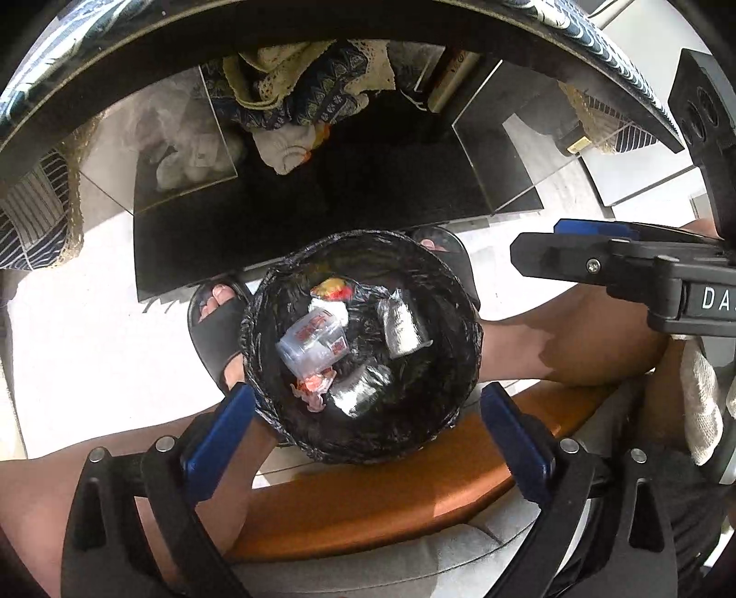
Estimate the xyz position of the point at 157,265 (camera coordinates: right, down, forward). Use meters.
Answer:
(-0.319, -0.064, 0.337)

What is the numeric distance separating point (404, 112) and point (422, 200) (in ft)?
0.641

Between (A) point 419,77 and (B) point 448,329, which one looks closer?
(B) point 448,329

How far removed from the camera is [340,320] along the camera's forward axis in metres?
0.393

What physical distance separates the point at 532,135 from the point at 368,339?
402mm

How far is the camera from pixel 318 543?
15.1 cm

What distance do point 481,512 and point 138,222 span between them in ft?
1.870

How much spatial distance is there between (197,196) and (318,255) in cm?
24.0

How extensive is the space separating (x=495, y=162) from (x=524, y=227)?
19.0 cm

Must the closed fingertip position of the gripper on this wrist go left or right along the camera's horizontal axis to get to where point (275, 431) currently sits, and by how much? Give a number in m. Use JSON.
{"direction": "left", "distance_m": 0.097}

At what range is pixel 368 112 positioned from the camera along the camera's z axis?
0.422m

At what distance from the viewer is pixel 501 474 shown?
18.1 cm

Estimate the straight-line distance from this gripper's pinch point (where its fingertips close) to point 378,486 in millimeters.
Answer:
150

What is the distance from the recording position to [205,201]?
358 mm

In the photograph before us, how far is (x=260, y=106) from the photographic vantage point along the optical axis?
0.257 metres

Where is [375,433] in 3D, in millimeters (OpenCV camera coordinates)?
(7, 150, 317)

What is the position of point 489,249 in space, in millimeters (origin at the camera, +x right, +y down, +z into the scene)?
(233, -112, 507)

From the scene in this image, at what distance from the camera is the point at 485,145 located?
1.345 ft

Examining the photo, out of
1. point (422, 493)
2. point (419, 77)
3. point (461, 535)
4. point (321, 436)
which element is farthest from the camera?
point (419, 77)

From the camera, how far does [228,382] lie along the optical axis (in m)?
0.339

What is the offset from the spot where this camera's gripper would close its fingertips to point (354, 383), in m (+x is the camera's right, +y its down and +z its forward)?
(-0.019, 0.066, 0.236)

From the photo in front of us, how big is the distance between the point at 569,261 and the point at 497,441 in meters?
0.072

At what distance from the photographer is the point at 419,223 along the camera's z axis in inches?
16.72

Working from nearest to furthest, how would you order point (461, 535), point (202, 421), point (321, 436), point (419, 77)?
1. point (202, 421)
2. point (461, 535)
3. point (321, 436)
4. point (419, 77)

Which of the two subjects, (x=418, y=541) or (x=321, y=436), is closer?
(x=418, y=541)

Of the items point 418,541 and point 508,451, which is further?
point 418,541

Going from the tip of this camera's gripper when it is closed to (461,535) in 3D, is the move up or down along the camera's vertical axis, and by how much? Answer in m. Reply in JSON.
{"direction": "down", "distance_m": 0.123}
